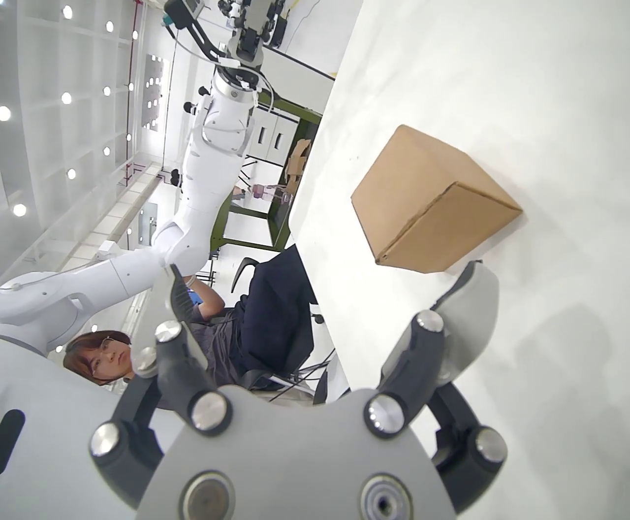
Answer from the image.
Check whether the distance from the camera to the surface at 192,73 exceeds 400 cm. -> Yep.
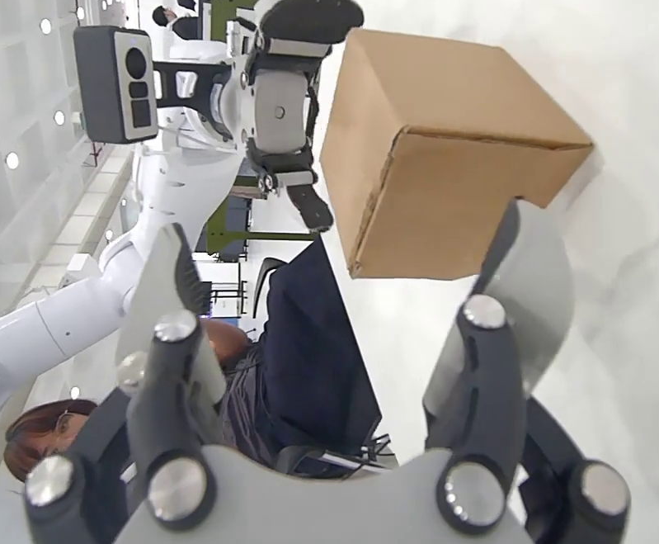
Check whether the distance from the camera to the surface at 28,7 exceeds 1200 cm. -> Nope.
